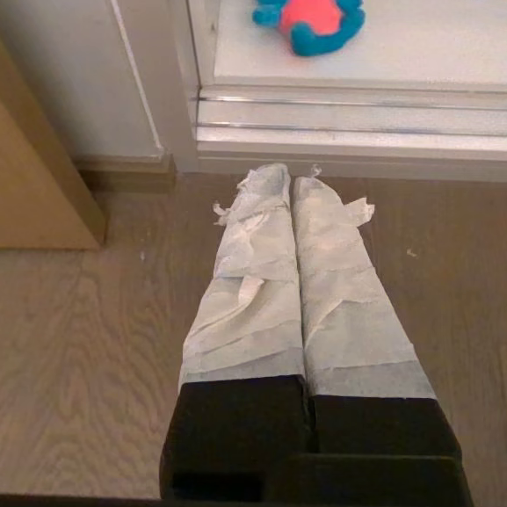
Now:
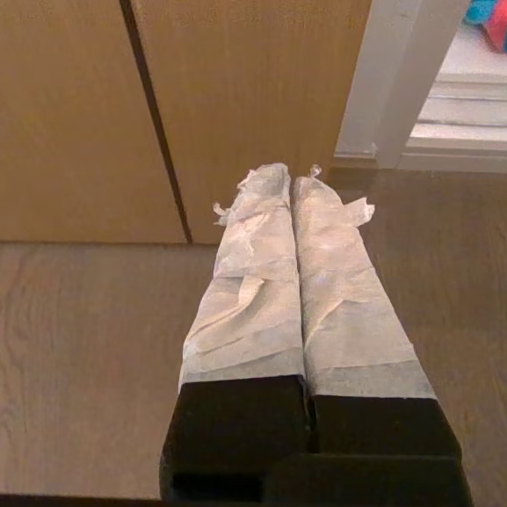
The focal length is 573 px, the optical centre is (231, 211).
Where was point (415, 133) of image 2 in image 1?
[205, 137]
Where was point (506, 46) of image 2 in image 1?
[294, 49]
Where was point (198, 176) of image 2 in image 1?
out of view
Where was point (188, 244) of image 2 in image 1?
out of view
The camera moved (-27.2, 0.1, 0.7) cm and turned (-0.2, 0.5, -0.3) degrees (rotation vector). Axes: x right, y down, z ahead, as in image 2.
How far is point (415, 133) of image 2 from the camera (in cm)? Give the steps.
Match in image 1: (205, 137)
Lens distortion: small
Without the rotation = (205, 137) rotated by (0.2, -0.5, 0.3) degrees = (200, 135)
Disparity in x = 200 - 415 = -215 px
Pixels from centre = 200 - 231 = -31 px
Depth = (focal length · move right - pixels from centre · move ahead) / disparity = (573 · (-27.2) - (-31) · 0.7) / (-215) = (-15585.6 - (-21.7)) / (-215) = -15563.9 / (-215) = 72.4 cm
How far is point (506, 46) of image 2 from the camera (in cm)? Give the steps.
Match in image 1: (294, 49)
Lens distortion: small
Without the rotation = (294, 49) rotated by (0.2, -0.5, 0.3) degrees = (290, 47)
Disparity in x = 290 - 506 = -216 px
Pixels from centre = 290 - 231 = 59 px
Depth = (focal length · move right - pixels from centre · move ahead) / disparity = (573 · (-27.2) - 59 · 0.7) / (-216) = (-15585.6 - 41.3) / (-216) = -15626.9 / (-216) = 72.3 cm
